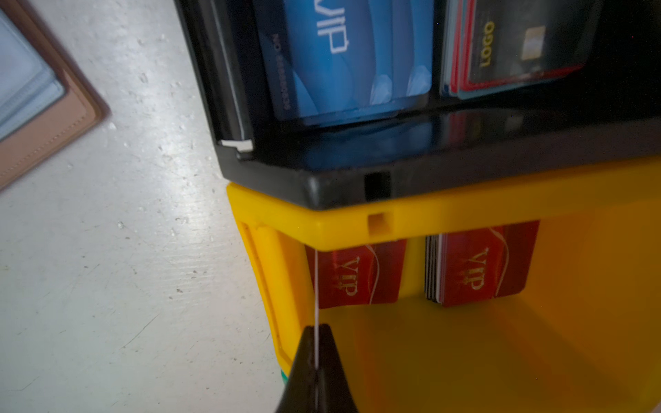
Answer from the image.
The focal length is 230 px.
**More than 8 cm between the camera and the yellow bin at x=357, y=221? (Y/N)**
N

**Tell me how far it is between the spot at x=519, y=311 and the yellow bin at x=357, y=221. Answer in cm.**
15.8 cm

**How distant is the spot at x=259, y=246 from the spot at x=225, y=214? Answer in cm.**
4.7 cm

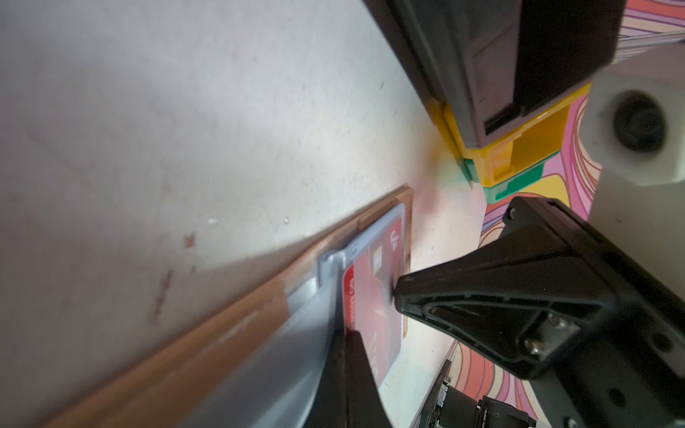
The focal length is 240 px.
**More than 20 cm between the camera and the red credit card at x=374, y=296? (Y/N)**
N

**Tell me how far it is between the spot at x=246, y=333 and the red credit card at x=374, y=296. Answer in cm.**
5.9 cm

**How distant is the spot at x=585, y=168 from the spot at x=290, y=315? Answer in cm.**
82.9 cm

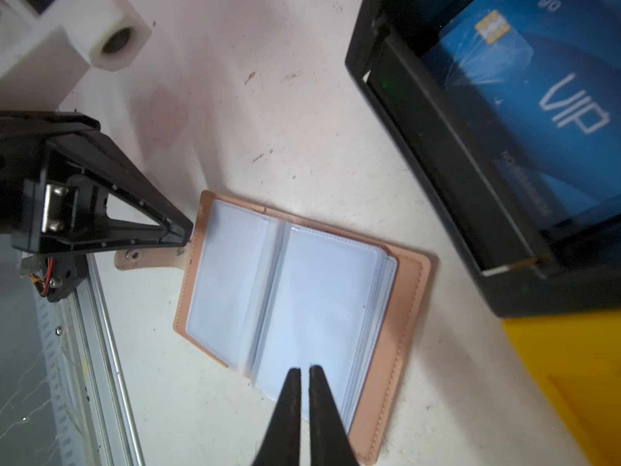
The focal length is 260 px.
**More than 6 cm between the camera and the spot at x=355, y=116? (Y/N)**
Y

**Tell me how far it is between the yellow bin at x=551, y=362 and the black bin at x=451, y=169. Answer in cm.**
6.6 cm

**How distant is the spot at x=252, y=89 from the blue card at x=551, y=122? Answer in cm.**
16.6 cm

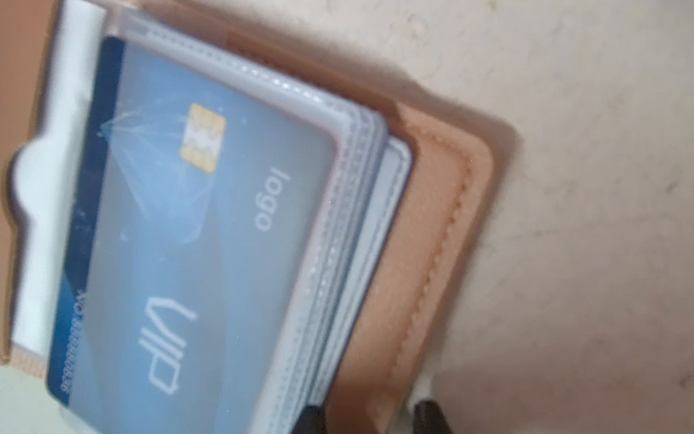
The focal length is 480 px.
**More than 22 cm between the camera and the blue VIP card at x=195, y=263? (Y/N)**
N

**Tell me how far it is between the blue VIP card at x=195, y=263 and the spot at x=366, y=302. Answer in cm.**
3.5 cm

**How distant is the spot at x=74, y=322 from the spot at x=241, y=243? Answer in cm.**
5.0 cm

